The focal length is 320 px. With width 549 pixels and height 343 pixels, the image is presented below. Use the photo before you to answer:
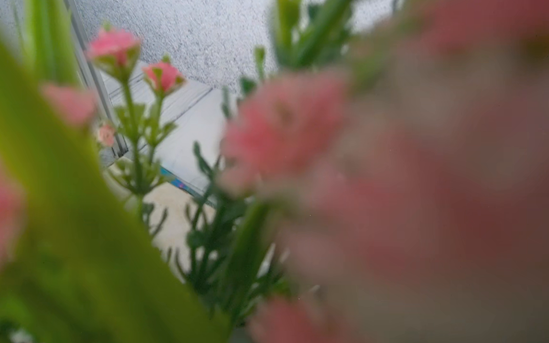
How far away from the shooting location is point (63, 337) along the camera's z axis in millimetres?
58

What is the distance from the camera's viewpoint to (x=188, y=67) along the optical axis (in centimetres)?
47.4

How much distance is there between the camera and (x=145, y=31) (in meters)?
0.466

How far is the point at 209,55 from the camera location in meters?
0.439

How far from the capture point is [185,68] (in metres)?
0.479

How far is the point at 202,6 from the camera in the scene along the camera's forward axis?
1.288 feet

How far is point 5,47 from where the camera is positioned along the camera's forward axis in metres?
0.047

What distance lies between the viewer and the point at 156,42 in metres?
0.471
